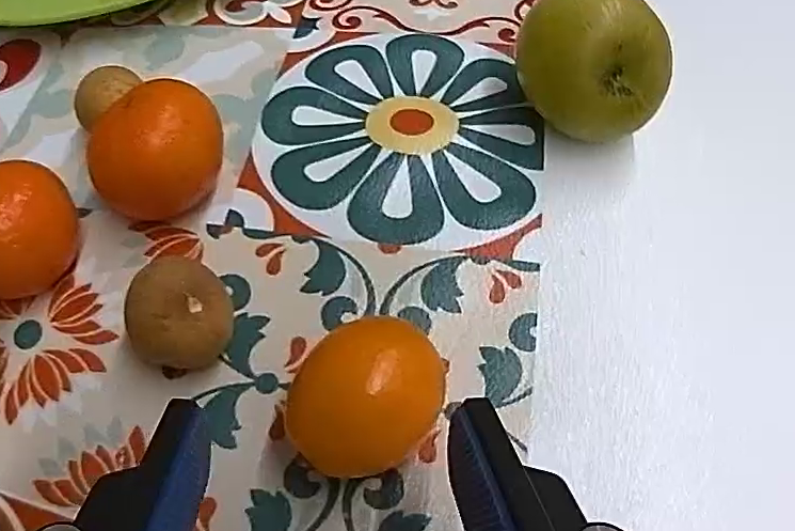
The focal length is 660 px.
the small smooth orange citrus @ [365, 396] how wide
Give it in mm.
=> I'd estimate 38 mm.
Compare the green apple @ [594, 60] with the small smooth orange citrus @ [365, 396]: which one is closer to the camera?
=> Looks like the small smooth orange citrus.
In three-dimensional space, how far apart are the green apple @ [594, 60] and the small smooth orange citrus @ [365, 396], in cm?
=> Just about 11.1 cm.
